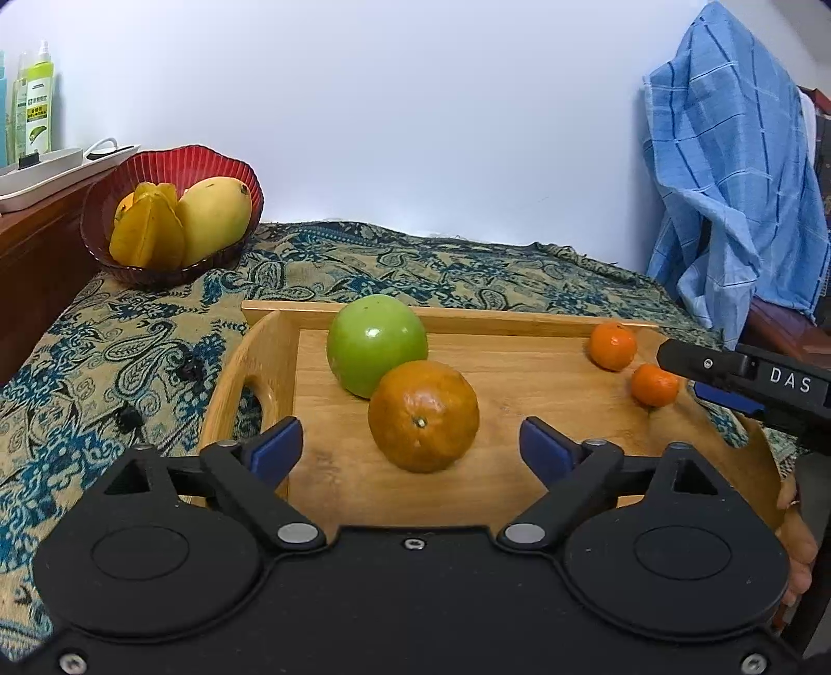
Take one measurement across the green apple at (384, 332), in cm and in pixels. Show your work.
Physical size ≈ 5.7 cm
Edges: (331, 370), (414, 312)
Size in pixels = √((414 - 331)² + (370 - 312)²) = 101 px
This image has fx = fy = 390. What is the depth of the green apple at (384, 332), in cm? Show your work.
Depth = focal length · physical size / size in pixels = 390 · 5.7 / 101 = 22.0 cm
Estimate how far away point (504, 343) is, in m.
0.298
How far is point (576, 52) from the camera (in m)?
0.502
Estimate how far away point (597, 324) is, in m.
0.321
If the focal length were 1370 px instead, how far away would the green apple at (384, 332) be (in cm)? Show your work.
Depth = focal length · physical size / size in pixels = 1370 · 5.7 / 101 = 77.3 cm
